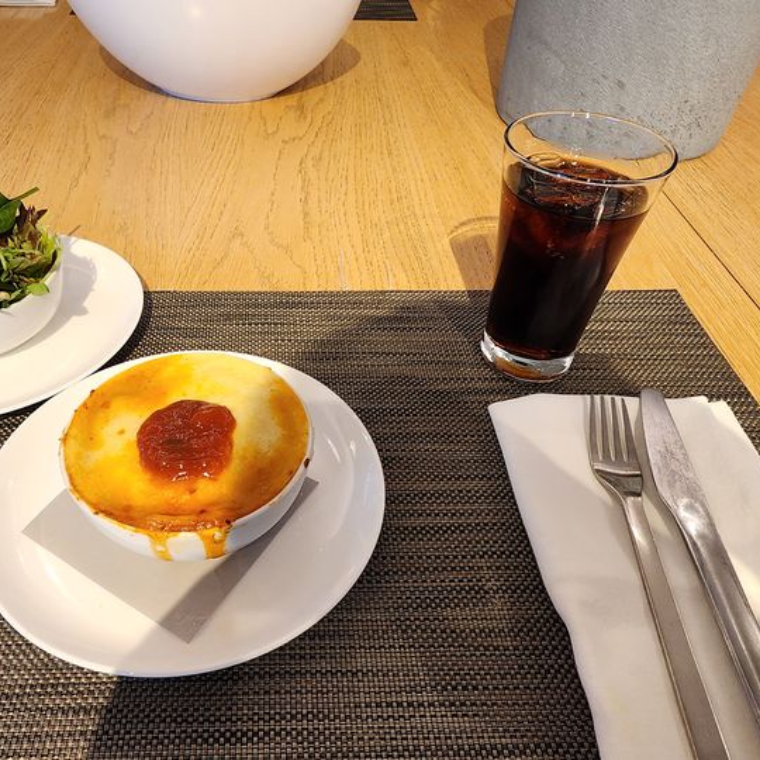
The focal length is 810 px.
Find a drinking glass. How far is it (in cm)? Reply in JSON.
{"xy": [566, 230], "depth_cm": 42.9}
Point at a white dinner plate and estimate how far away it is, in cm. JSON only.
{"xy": [158, 593], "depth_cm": 34.5}
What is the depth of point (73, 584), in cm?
34.7
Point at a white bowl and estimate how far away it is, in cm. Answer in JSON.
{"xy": [193, 538], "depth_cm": 33.7}
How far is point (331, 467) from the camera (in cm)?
39.3
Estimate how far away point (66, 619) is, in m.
0.333
